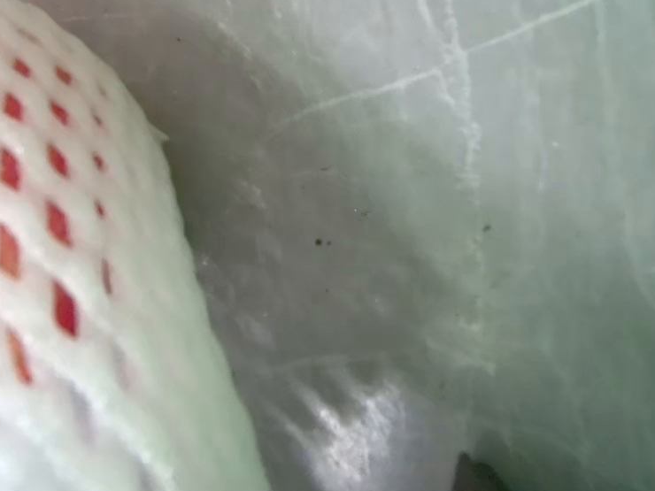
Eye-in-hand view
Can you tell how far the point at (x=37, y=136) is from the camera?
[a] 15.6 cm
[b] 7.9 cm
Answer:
[b]
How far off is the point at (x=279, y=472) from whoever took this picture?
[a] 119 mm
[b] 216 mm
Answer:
[a]
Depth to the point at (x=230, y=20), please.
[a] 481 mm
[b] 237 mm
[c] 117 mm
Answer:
[c]
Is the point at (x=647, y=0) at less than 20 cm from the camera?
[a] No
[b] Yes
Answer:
[b]
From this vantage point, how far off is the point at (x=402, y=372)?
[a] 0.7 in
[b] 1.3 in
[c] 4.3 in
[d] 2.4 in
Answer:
[c]
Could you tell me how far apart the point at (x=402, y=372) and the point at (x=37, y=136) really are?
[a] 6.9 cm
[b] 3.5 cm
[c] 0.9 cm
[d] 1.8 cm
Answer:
[a]
